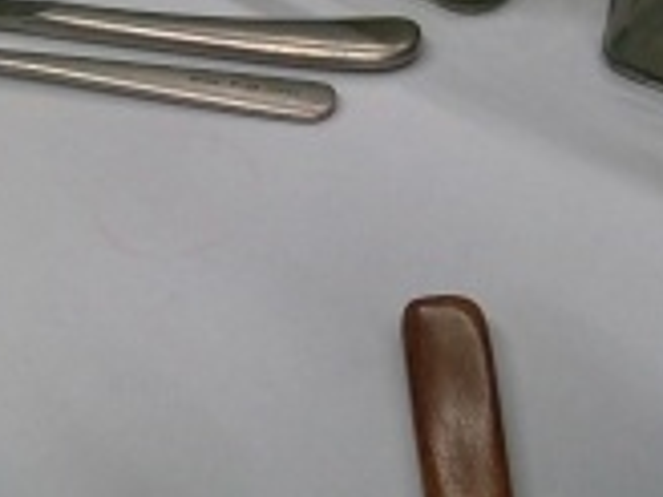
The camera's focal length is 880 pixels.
Report the depth value at the spot at [179, 365]. -> ~17.3 cm
Estimate the extra distance from the camera to the spot at [458, 26] compared with the spot at [559, 183]. -> ~3.8 cm
Checking: how far is the spot at [200, 183] from my camera right now? -> ~20.4 cm
